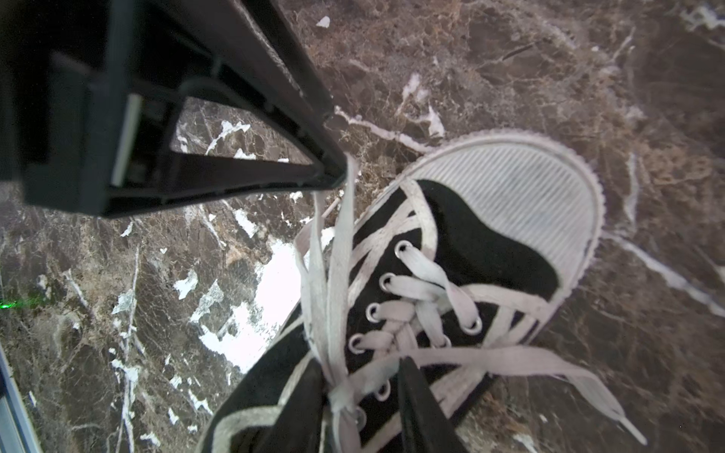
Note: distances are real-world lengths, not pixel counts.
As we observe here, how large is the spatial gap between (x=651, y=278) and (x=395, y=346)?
0.13m

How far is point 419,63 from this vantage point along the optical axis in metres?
0.17

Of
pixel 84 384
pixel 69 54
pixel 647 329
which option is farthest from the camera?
pixel 84 384

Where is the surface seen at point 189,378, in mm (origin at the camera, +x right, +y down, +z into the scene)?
(-129, 105, 189)

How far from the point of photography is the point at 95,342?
0.22 meters

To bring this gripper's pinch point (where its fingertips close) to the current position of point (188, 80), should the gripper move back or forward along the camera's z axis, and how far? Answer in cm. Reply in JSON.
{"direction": "back", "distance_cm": 4.1}

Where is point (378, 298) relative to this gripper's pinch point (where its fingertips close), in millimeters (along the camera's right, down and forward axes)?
(9, -21, 18)

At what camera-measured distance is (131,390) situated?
203 mm

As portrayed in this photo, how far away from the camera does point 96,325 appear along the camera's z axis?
22.0 cm

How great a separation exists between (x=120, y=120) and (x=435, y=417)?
98 millimetres

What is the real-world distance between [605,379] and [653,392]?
0.02m

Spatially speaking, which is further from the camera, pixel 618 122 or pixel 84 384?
pixel 84 384

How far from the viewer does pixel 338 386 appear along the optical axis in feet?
0.29

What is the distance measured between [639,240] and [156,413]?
0.33 m

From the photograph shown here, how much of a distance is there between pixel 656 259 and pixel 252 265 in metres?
0.23

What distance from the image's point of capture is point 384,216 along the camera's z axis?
0.402 feet

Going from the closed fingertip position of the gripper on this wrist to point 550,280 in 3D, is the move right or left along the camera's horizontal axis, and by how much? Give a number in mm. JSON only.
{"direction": "right", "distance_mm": 76}

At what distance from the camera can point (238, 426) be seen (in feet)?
0.32

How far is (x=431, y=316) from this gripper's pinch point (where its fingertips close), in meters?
0.04

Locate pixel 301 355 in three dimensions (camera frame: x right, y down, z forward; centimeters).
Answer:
(-2.5, 4.9, 10.5)

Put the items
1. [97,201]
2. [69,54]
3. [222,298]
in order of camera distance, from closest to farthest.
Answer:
[69,54] → [97,201] → [222,298]

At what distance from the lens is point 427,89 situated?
6.38 inches

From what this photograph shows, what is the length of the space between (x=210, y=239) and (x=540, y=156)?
0.21 metres

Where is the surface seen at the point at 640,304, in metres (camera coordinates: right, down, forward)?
(0.137, 0.035, 0.124)

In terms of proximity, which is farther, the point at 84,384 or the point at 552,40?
the point at 84,384

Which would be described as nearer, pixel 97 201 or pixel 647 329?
pixel 97 201

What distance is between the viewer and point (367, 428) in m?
0.10
